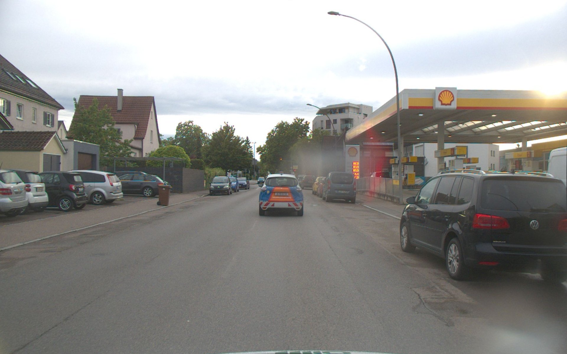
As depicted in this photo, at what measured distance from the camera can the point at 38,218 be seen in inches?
657

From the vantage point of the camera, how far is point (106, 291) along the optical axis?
6510mm

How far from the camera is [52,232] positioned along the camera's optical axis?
44.7ft

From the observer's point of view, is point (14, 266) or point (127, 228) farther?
point (127, 228)

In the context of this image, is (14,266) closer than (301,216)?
Yes

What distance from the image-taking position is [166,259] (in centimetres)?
891

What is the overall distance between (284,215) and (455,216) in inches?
436

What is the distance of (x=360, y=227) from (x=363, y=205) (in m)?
11.8

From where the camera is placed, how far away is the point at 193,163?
159ft

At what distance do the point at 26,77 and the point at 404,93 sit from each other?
35282 millimetres

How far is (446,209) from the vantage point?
7.96m

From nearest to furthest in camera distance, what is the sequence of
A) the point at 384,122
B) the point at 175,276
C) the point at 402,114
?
the point at 175,276 → the point at 402,114 → the point at 384,122

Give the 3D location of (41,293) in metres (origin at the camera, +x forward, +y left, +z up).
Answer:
(6.62, 3.43, -1.58)

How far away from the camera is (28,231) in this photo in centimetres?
1366

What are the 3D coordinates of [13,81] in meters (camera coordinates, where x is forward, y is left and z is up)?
(39.39, 22.72, 7.33)

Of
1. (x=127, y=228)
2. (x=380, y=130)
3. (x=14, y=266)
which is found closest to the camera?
(x=14, y=266)

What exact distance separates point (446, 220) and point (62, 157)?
2712 centimetres

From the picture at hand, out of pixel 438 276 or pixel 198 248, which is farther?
pixel 198 248

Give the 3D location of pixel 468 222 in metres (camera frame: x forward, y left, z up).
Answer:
(7.06, -2.66, -0.68)

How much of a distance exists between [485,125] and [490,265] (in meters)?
37.5

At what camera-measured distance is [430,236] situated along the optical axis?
8371mm

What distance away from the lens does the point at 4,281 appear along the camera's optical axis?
24.0 ft

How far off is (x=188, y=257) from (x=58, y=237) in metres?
5.67
